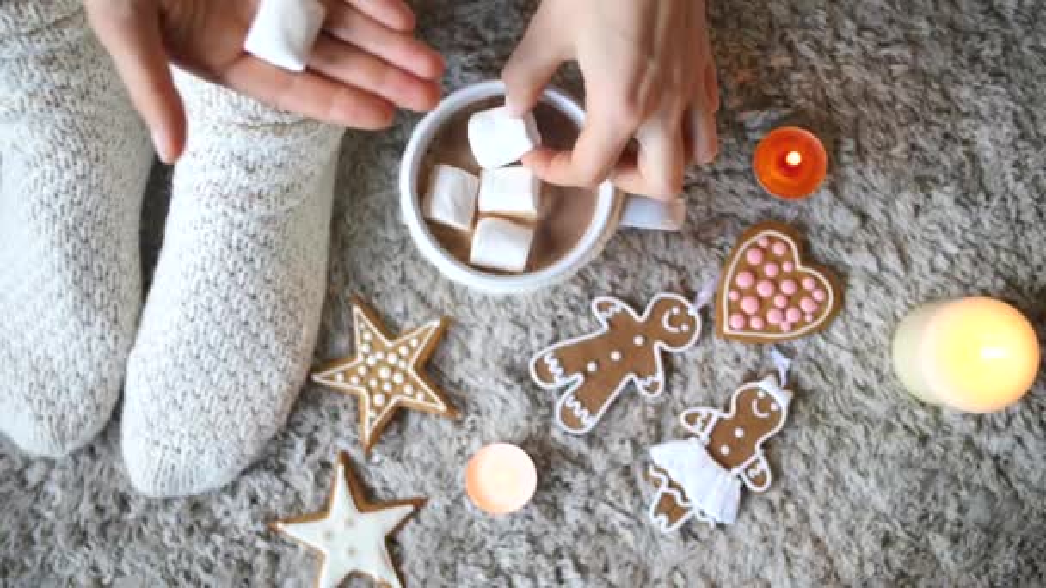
Q1. Under 30 centimeters from the camera, the surface at 529,458?
A1. No

Q2. Need depth of the gingerbread man cookie seen at 615,356 from the camera. (Unit: cm) A rough figure will do. Just the number.
A2. 78

Q3. Looking at this photo, what's the depth of the surface at 726,375 (cm)? A rough figure will do. Just the number.
A3. 78

